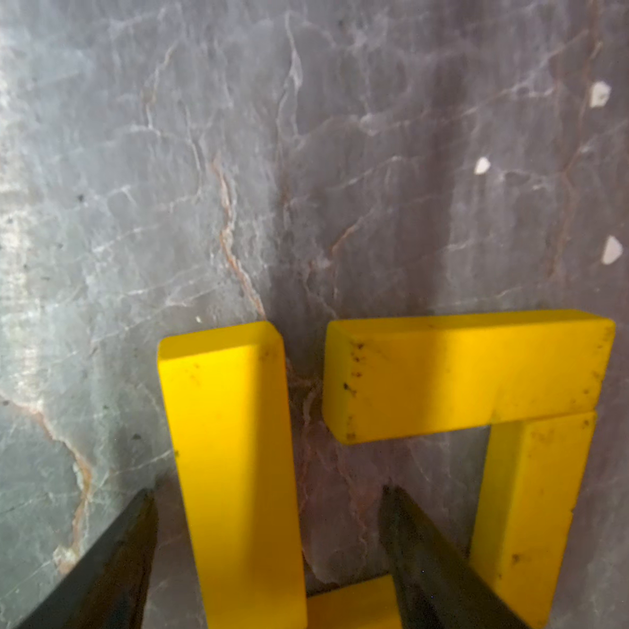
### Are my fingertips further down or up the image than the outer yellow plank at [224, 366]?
Down.

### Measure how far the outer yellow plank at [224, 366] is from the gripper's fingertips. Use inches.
1.6 in.

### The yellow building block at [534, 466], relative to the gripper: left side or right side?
Right.

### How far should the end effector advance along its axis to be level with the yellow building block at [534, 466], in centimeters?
2.3 cm.

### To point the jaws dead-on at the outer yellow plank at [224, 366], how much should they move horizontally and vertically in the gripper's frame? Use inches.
0.4 in left / 1.6 in up.

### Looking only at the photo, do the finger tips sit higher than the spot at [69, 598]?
Yes.

